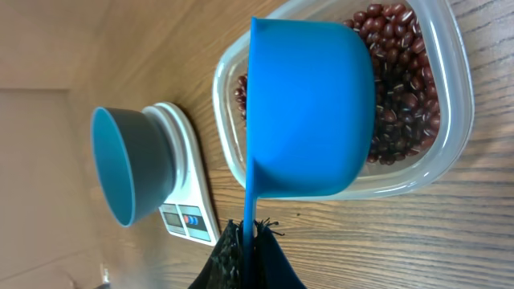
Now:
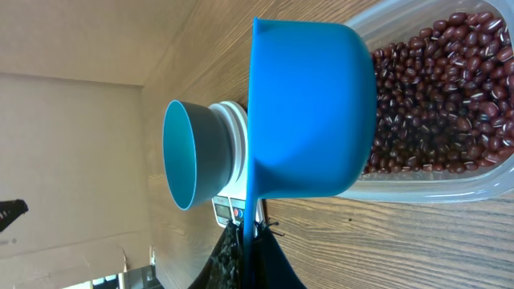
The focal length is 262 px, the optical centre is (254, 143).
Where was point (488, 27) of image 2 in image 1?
[402, 19]
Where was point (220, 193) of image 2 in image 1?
[167, 201]
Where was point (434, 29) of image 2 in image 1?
[354, 20]
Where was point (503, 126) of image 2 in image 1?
[422, 116]
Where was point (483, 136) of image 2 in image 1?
[406, 126]
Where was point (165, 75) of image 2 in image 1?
[92, 76]
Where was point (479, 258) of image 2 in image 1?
[412, 237]
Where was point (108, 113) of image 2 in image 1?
[29, 124]
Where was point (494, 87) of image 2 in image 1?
[412, 78]
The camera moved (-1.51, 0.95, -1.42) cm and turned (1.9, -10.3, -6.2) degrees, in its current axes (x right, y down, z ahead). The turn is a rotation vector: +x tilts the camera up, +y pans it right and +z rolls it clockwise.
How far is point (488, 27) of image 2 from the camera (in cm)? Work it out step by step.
In image 1: (402, 19)
Lens distortion: small
Corrected for the turn = (402, 19) rotated by (-1.9, 10.3, 6.2) degrees = (483, 35)
Parallax in y = 35 - 27 = 8 px, too small to triangulate
Estimated depth: about 13.6 cm
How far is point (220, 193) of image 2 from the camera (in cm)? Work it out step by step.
In image 1: (167, 201)
Lens distortion: small
Corrected for the turn = (167, 201) rotated by (-1.9, 10.3, 6.2) degrees = (210, 201)
Parallax in x = 210 - 220 = -10 px
Pixels from centre = 210 - 254 = -44 px
Depth = (focal length * move right - pixels from centre * move ahead) / parallax = (262 * (-1.51) - (-44) * (-1.42)) / (-10) = (-395.62 - 62.48) / (-10) = -458.1 / (-10) = 45.8 cm
